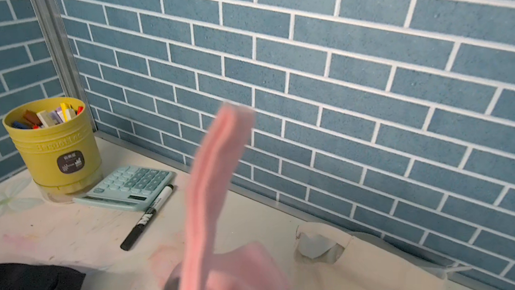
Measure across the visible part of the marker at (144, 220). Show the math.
Real size ≈ 14.2 cm
Edges: (123, 249), (171, 184)
Apparent size = sqrt((171 - 123)^2 + (249 - 184)^2) = 81 px
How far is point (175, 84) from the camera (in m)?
0.573
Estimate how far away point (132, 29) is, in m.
0.554
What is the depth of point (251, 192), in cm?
60.7
